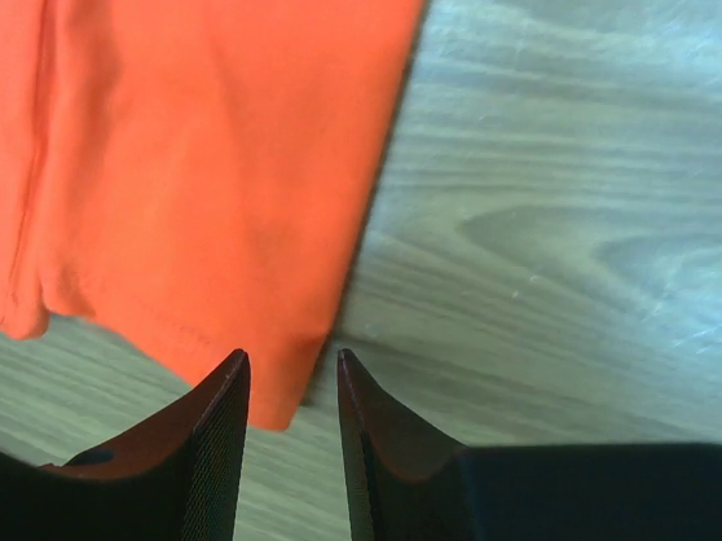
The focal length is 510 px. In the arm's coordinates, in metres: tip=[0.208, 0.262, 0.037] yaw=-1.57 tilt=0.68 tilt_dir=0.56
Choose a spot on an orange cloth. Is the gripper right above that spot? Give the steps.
Orange cloth: pixel (142, 159)
Where the gripper would land: (320, 334)
Error right in the image ≈ -0.067 m
Error up in the image ≈ 0.056 m
Image right, in the arm's axes = (cos(yaw), sin(yaw)) = (cos(-1.57), sin(-1.57)) = (0.001, -1.000)
Image up, in the arm's axes = (-sin(yaw), cos(yaw)) = (1.000, 0.001)
Move = error right × image right + error up × image up = -0.067 × (0.001, -1.000) + 0.056 × (1.000, 0.001) = (0.056, 0.067) m
Target = tip + move = (0.208, 0.262) + (0.056, 0.067) = (0.264, 0.329) m
Length of the move = √(0.056² + 0.067²) = 0.087 m
Lined up (within 0.02 m)? 0.087 ≥ 0.02, so no
